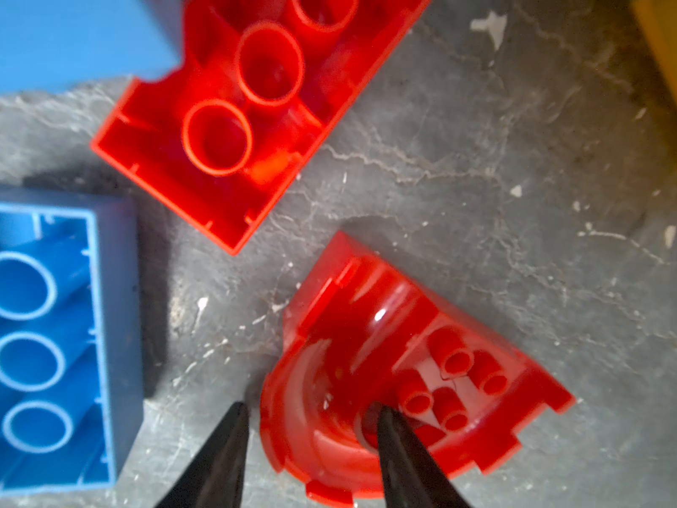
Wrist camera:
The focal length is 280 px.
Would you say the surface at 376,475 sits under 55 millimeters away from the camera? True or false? false
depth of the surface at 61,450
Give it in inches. Its depth is about 2.6 inches.
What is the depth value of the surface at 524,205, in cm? About 10.3 centimeters from the camera.
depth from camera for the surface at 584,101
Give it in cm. Looks like 9.8 centimeters.
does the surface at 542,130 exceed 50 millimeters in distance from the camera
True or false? true
